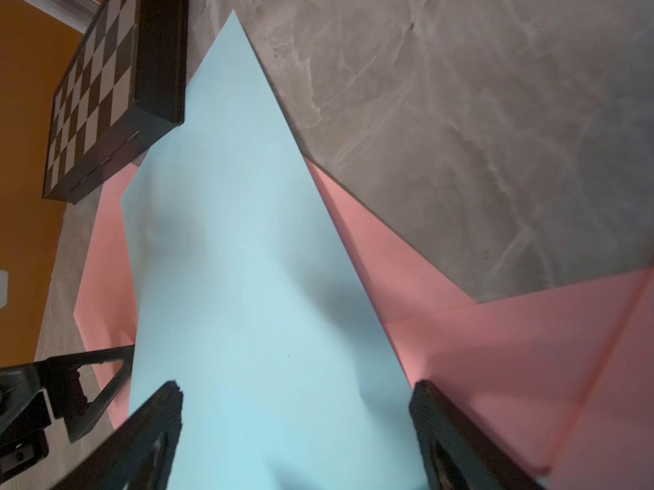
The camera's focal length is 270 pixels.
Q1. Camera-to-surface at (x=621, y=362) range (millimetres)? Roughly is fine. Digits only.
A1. 81

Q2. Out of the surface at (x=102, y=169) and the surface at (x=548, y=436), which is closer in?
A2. surface at (x=548, y=436)

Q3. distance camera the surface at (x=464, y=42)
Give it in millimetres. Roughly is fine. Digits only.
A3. 107

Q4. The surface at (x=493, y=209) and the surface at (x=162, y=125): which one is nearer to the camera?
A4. surface at (x=493, y=209)

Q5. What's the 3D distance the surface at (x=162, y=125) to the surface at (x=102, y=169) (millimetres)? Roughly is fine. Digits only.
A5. 133

